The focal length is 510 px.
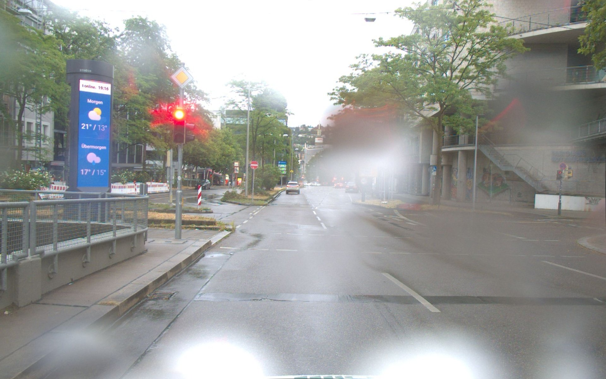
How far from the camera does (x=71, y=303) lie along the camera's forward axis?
5962 millimetres

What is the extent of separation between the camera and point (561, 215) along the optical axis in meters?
30.7

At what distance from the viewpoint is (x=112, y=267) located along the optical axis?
8.33 metres

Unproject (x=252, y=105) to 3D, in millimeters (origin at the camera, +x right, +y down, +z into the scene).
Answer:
(-5098, -7047, 46603)

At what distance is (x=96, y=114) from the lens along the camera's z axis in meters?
16.5

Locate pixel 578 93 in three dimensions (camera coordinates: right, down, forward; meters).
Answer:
(20.90, -6.87, 39.42)

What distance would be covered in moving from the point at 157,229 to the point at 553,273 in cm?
1137

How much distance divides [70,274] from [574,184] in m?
39.5

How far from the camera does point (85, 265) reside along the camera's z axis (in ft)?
24.0

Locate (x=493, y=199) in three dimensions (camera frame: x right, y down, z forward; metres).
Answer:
(16.04, 1.05, 44.07)

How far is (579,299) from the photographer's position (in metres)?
7.27

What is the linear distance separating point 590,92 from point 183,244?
3748cm

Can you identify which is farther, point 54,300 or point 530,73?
point 530,73

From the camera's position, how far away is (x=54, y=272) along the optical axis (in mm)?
6395

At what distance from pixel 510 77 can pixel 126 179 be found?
39.0 metres

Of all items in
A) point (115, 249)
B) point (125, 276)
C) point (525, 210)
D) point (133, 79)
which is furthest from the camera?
point (133, 79)

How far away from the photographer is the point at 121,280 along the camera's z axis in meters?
7.35

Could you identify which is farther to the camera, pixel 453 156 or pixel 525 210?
pixel 453 156

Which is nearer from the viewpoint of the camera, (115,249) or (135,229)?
(115,249)

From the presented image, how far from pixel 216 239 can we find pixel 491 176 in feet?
117

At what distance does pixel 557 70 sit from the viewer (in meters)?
41.7

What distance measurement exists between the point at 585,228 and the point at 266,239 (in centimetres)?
1525

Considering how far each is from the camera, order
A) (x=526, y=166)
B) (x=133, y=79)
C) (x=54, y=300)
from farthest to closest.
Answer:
(x=133, y=79)
(x=526, y=166)
(x=54, y=300)
